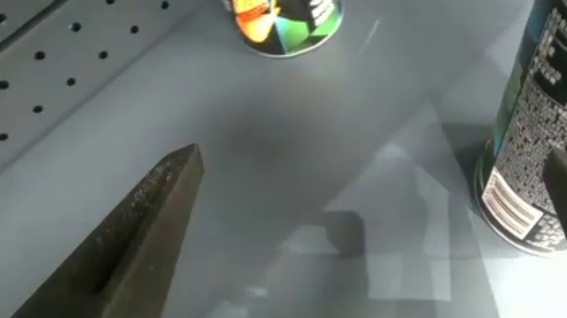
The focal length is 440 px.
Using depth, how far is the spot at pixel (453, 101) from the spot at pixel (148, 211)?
roughly 17.4 centimeters
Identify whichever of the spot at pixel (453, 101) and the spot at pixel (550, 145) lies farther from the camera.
the spot at pixel (453, 101)
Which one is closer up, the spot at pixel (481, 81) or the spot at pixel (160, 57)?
the spot at pixel (481, 81)
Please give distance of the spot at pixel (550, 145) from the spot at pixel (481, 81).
roughly 10.9 centimeters
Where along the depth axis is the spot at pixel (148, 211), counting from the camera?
roughly 10.1 centimeters
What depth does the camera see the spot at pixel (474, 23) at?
roughly 24.2 centimeters
